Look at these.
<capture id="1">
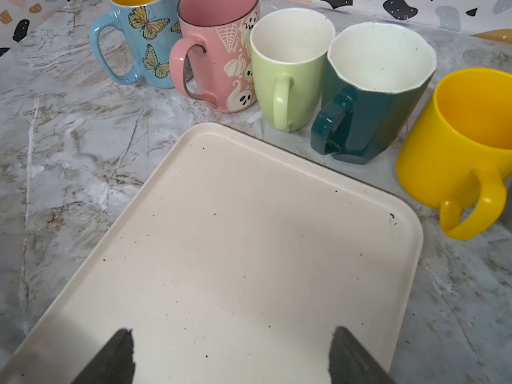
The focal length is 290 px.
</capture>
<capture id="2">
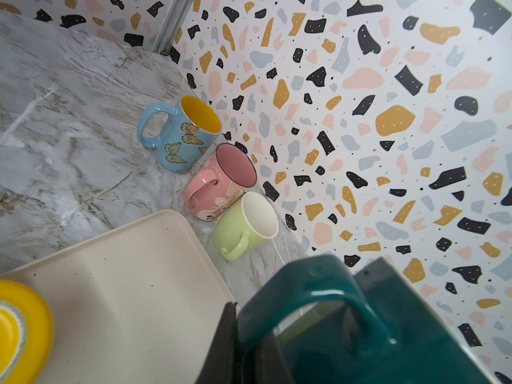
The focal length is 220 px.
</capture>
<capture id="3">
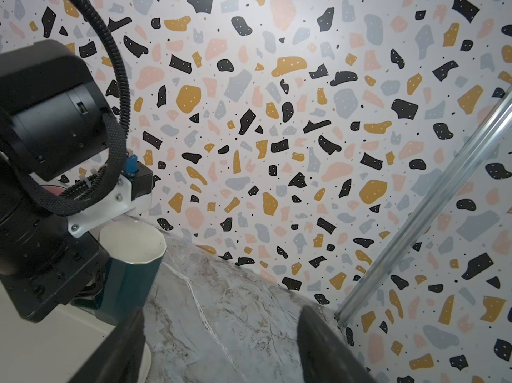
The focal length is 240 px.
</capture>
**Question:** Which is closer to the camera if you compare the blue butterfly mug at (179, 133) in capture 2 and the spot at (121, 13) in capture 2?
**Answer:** the blue butterfly mug at (179, 133) in capture 2

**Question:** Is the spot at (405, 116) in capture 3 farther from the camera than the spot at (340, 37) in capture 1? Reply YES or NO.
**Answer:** YES

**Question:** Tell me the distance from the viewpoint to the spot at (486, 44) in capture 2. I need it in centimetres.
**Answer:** around 38.4 centimeters

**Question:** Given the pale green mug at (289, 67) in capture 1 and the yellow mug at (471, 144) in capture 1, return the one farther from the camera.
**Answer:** the pale green mug

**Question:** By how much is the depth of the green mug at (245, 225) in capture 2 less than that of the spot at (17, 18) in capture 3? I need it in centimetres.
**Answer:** 13.7 centimeters

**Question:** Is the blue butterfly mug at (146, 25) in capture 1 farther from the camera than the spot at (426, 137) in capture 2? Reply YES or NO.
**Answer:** NO

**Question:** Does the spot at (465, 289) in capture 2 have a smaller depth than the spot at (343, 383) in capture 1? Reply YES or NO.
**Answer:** NO

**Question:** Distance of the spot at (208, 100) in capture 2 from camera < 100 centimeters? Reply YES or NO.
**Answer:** YES

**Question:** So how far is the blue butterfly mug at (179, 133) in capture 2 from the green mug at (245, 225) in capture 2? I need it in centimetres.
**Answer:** around 18.1 centimeters

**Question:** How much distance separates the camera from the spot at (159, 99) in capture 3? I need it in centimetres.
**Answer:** around 55.1 centimeters

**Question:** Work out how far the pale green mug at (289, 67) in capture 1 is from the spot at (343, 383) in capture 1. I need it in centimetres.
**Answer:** around 23.7 centimeters

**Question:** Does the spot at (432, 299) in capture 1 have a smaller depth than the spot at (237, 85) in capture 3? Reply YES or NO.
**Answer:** YES

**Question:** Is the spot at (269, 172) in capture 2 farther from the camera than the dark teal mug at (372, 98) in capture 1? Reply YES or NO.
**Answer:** YES

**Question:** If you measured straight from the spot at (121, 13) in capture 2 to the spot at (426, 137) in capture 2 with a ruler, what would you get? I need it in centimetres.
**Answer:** around 75.1 centimeters

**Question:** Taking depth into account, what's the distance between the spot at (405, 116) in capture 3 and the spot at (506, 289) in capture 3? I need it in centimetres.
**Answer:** around 34.9 centimeters

